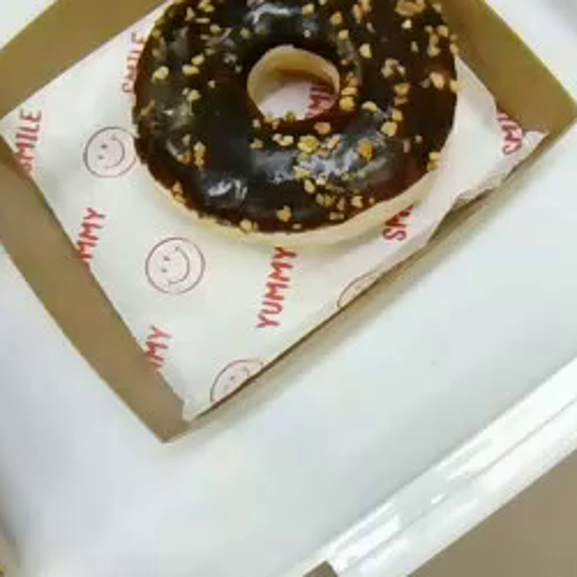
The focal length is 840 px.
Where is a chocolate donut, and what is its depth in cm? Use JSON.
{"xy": [333, 19], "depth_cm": 21.6}
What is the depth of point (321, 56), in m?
0.224
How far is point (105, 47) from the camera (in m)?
0.258
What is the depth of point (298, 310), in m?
0.238
